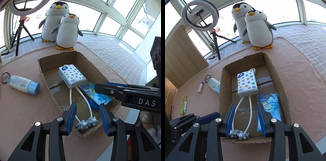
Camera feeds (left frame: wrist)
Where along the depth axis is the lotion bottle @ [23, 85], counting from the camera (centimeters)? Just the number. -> 19.4
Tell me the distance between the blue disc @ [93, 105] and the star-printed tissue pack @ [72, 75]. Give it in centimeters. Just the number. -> 11.4
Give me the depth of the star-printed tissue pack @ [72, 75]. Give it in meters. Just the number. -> 0.226
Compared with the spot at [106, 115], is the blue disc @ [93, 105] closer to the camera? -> no
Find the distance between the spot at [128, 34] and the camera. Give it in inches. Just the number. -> 44.5
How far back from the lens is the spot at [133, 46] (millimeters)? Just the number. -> 1177
